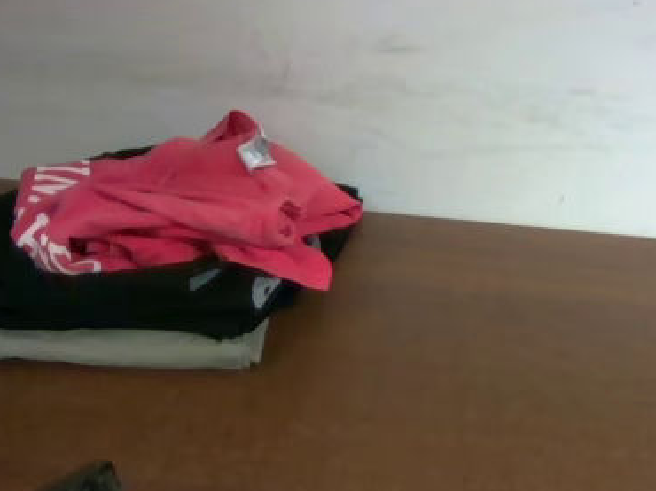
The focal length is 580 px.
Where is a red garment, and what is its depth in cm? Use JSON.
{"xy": [222, 195], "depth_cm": 41.8}
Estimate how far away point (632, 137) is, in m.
0.582
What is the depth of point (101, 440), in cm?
32.5
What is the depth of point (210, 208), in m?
0.399
